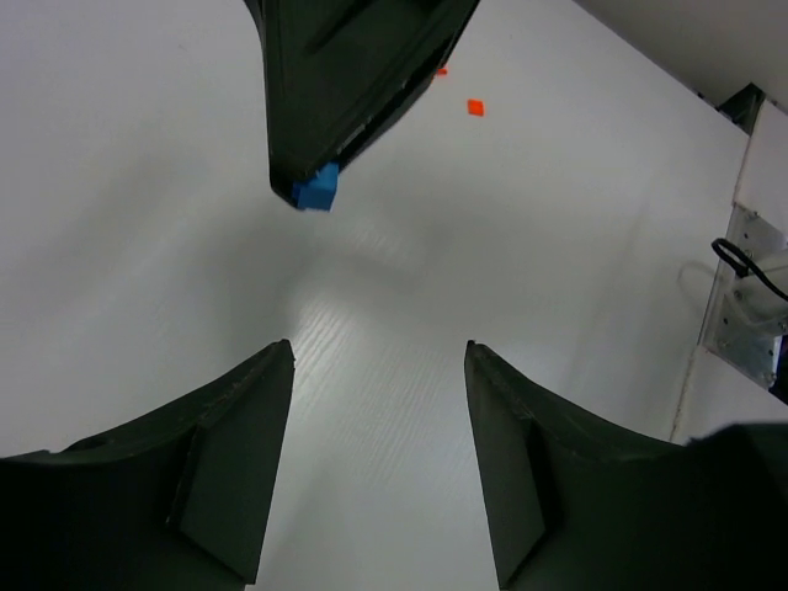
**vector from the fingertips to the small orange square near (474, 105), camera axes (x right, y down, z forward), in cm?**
[8.4, -21.2, 33.9]

